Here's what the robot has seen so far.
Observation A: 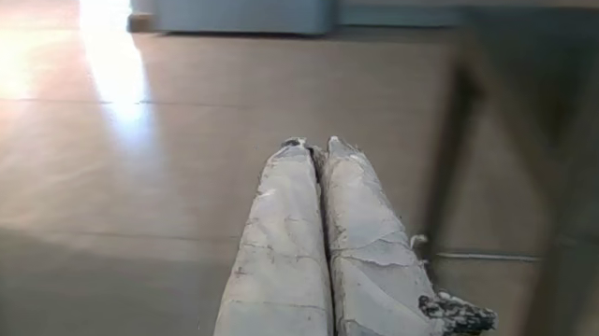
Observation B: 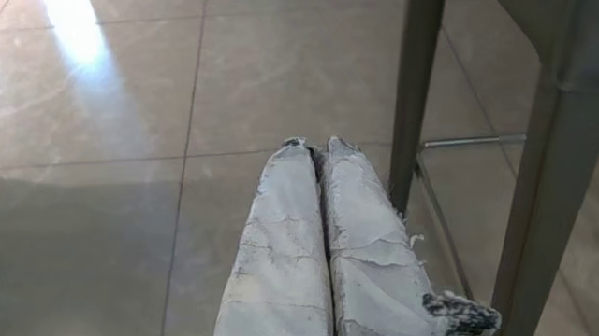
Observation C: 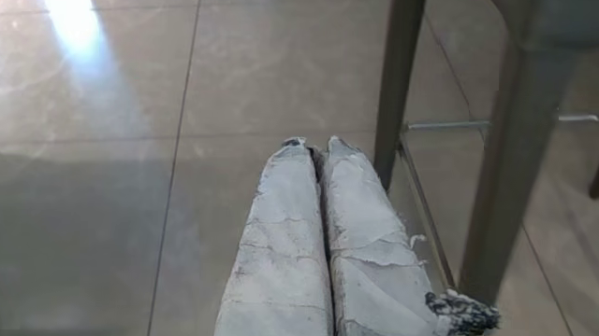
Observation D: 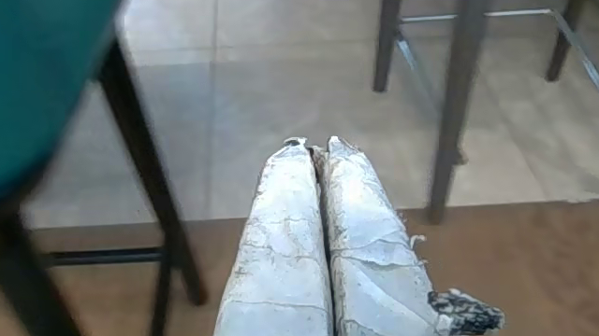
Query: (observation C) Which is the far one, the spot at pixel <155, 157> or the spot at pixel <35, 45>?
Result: the spot at pixel <35, 45>
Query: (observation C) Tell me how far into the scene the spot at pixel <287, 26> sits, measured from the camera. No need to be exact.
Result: 1.6 m
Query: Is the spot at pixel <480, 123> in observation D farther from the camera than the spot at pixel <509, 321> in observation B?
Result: yep
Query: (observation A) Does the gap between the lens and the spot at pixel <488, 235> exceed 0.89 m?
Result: yep
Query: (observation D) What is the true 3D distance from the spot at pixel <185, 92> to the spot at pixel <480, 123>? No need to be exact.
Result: 0.7 m
